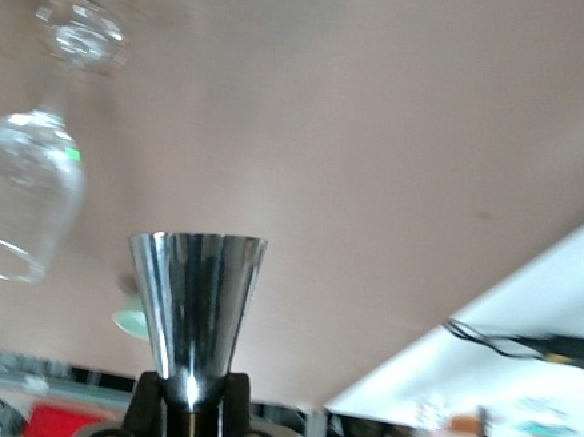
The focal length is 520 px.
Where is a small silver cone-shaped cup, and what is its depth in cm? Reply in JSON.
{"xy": [196, 276], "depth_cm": 13.9}
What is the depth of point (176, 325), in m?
0.141
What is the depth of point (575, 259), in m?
0.566
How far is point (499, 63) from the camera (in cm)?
36.1
